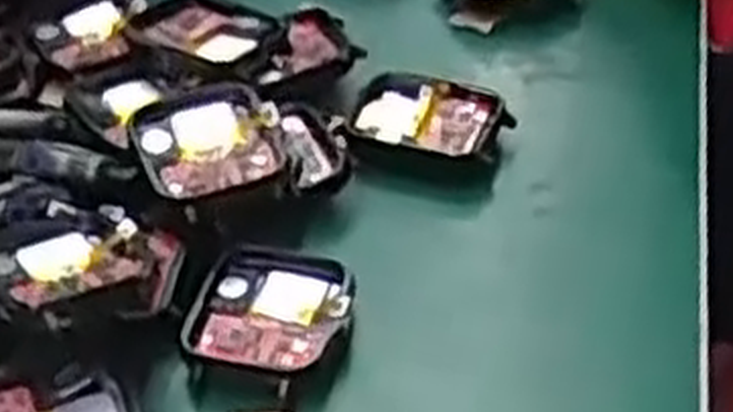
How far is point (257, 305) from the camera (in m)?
0.346
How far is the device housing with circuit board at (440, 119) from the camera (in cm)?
41.6
